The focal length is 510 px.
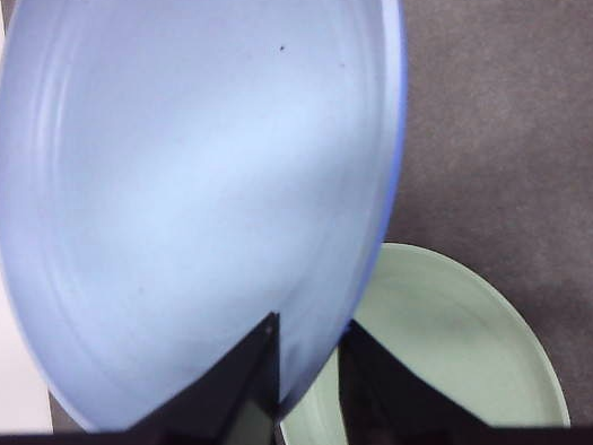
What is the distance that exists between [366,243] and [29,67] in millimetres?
166

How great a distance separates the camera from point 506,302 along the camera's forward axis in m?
0.261

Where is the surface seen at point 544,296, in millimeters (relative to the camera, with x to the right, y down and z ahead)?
(132, 39, 270)

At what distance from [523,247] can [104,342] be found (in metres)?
0.215

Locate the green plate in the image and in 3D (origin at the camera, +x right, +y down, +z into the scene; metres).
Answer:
[446, 351], at (0.091, 0.078, 0.308)

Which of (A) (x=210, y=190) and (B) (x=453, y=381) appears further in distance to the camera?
(B) (x=453, y=381)

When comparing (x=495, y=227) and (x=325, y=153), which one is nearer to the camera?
(x=325, y=153)

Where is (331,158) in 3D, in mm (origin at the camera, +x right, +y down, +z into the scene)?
(9, -17, 135)

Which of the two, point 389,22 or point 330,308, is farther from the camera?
point 330,308

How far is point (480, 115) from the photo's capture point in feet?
0.960

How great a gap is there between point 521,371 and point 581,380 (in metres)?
0.029

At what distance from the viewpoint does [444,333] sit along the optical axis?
30.9 cm

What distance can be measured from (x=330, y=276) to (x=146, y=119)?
9.4cm

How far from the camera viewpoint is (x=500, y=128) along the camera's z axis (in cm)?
28.4

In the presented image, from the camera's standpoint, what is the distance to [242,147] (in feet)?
0.513

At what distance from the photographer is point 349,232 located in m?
0.127

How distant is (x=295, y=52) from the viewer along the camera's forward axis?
0.143 meters

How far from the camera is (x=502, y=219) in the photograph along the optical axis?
28.5 centimetres
